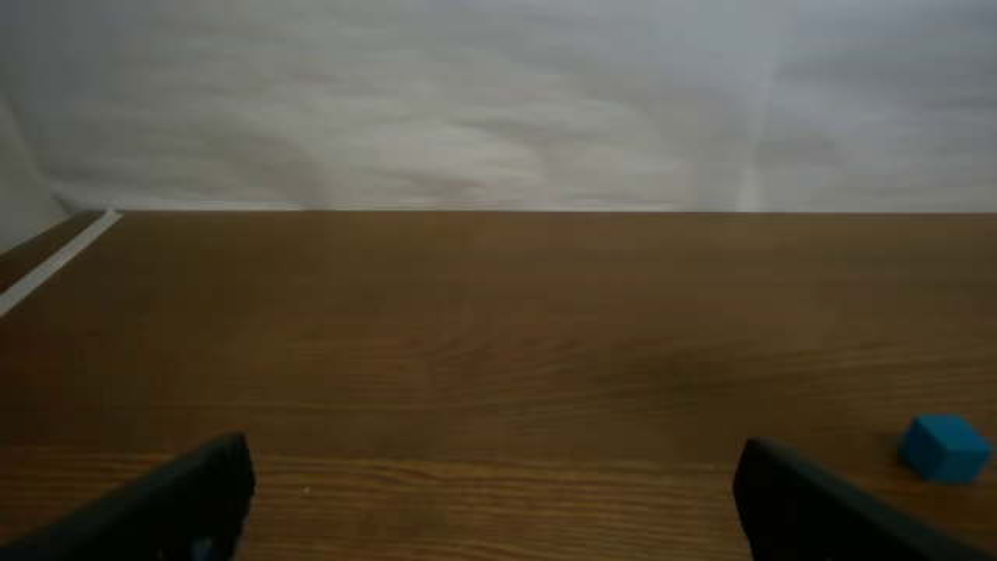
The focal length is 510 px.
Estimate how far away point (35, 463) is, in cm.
31.2
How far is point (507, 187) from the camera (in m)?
0.621
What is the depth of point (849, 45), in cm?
52.1
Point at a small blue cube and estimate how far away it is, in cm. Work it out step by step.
Pixel: (946, 446)
Edges: (945, 415), (945, 482)
Span in the image = 482 − 415 = 67 px
Physical span ≈ 3.7 cm
Depth = focal length × physical span / span in the image = 510 × 3.7 / 67 = 28.2 cm
